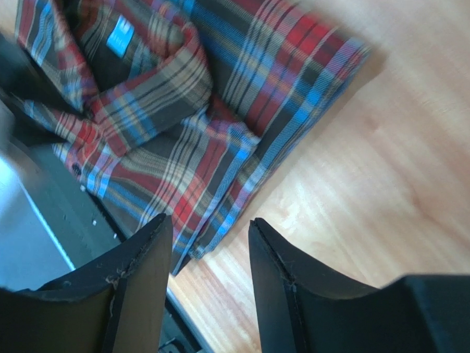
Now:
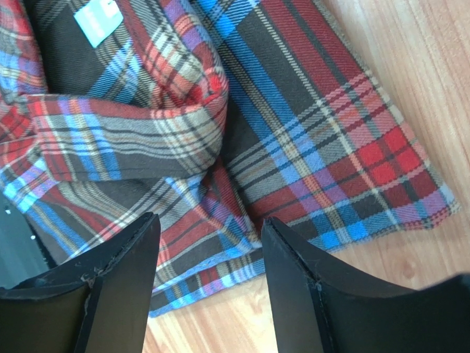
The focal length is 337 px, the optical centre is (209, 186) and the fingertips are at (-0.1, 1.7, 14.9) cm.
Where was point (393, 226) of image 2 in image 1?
[333, 80]
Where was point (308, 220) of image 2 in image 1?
[283, 110]
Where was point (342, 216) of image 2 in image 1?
[301, 90]
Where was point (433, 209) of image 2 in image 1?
[349, 54]
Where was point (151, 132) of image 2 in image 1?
[162, 81]
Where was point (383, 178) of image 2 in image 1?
[310, 47]
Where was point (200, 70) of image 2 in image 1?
[179, 30]
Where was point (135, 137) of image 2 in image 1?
[156, 93]
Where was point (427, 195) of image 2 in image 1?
[341, 48]
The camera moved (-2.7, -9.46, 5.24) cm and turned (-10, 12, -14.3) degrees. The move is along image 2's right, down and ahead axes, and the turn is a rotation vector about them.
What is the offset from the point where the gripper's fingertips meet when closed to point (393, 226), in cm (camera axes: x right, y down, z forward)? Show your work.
Match in image 1: (333, 80)
Lens distortion: small
Without the rotation = (333, 80) rotated by (10, -12, 14.3) degrees = (292, 47)
Shift in y = 47 − 226 = -179 px
Pixels from centre = 47 − 186 = -139 px
Depth = (focal length × move down − pixels from centre × move ahead) ÷ shift = (337 × (-9.46) − (-139) × 5.24) ÷ (-179) = (-3188.02 − (-728.36)) ÷ (-179) = -2459.66 ÷ (-179) = 13.7 cm
Right of the camera = (x − centre x) × depth ÷ focal length = (393 − 209) × 13.7 ÷ 337 = 7.5 cm
Down from the camera = (y − centre y) × depth ÷ focal length = (226 − 186) × 13.7 ÷ 337 = 1.6 cm
Offset = (right, down, depth) − fingertips = (7.5, 1.6, 13.7) − (-0.1, 1.7, 14.9) = (7.6, -0.1, -1.2) cm
Would the fingertips close on that exact spot? no
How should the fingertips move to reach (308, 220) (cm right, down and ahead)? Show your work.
Match in image 1: (283, 110)
Lens distortion: small
Without the rotation = (283, 110) rotated by (10, -12, 14.3) degrees = (238, 62)
Shift in y = 62 − 220 = -158 px
Pixels from centre = 62 − 186 = -124 px
Depth = (focal length × move down − pixels from centre × move ahead) ÷ shift = (337 × (-9.46) − (-124) × 5.24) ÷ (-158) = (-3188.02 − (-649.76)) ÷ (-158) = -2538.26 ÷ (-158) = 16.1 cm
Right of the camera = (x − centre x) × depth ÷ focal length = (308 − 209) × 16.1 ÷ 337 = 4.7 cm
Down from the camera = (y − centre y) × depth ÷ focal length = (220 − 186) × 16.1 ÷ 337 = 1.6 cm
Offset = (right, down, depth) − fingertips = (4.7, 1.6, 16.1) − (-0.1, 1.7, 14.9) = (4.8, -0.1, 1.2) cm
Would the fingertips close on that exact spot? maybe
